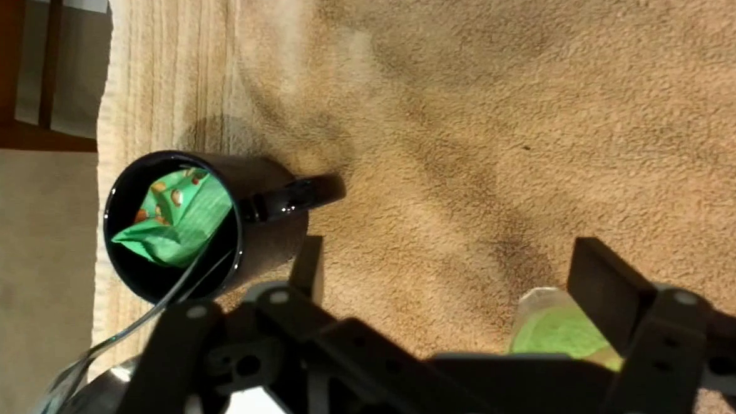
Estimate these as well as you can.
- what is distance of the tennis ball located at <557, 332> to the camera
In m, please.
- 0.196 meters
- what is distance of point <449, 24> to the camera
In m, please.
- 0.288 meters
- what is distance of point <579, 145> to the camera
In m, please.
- 0.276 meters
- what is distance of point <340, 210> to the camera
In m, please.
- 0.310 meters
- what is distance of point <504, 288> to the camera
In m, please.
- 0.290 meters
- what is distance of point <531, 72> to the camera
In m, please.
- 0.280 meters
